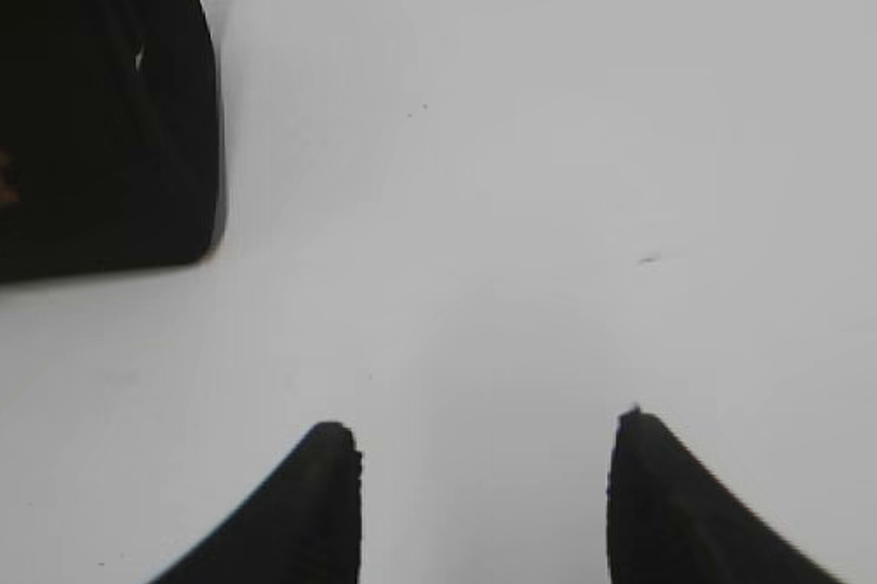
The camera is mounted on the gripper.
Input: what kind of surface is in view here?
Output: it's a plain, pale grey or white surface with a few small specks and marks.
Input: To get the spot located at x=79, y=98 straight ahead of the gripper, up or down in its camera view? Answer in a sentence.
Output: Judging by the wrist camera, the tool tip reaches alignment with the spot located at x=79, y=98 by moving up.
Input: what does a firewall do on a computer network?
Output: it monitors network traffic and blocks connections that its rules don't allow.
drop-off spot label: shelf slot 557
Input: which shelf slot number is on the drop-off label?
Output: the label says shelf slot 557.
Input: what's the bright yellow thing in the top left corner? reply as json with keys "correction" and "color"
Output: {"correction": "the thing in the top left corner isn't bright yellow", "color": "black"}
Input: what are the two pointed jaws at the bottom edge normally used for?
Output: they're used for gripping and picking things up.
